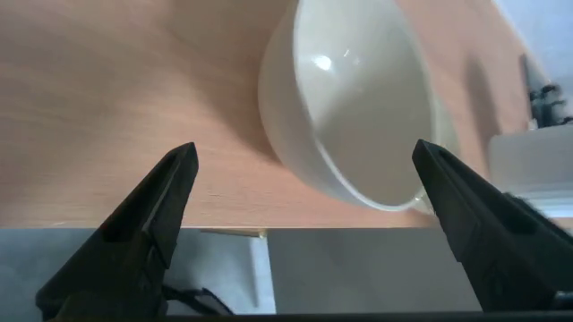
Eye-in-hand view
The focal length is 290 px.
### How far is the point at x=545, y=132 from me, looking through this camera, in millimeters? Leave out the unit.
479

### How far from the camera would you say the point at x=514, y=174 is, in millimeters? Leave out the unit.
492

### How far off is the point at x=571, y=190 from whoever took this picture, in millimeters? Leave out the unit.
432

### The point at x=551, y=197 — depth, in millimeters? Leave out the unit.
449

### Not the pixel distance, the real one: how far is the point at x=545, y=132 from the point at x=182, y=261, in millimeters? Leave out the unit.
919

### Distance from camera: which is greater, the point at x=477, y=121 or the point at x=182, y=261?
point at x=182, y=261

